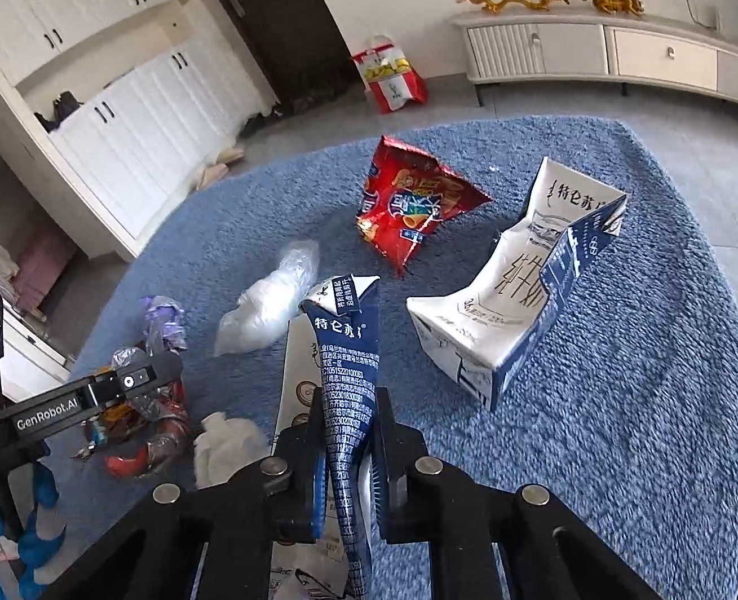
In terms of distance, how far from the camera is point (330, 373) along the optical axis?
0.095 m

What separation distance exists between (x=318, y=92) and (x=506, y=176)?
2.376 meters

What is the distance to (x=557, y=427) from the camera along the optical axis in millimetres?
118

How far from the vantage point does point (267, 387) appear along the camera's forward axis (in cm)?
18.4

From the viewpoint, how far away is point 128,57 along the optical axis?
155.4 cm

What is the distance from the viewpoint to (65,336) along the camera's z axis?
1667 mm

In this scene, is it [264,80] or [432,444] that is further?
[264,80]

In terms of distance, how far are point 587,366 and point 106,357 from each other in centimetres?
38.5

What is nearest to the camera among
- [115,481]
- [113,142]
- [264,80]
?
[115,481]

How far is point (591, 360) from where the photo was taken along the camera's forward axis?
12.8 cm

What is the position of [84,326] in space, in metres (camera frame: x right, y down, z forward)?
(-1.723, 0.148, 1.591)

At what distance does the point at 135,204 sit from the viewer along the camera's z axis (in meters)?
1.646

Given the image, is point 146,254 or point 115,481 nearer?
point 115,481

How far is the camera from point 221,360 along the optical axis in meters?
0.210

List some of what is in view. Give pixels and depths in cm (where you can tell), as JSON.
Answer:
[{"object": "folded milk carton", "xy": [529, 291]}, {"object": "flattened carton", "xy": [345, 376], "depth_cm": 9.6}]

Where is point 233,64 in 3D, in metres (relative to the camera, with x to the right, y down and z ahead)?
(-1.001, -1.808, 2.061)

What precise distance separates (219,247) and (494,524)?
0.307 meters

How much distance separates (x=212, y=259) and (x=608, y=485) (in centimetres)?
32.4
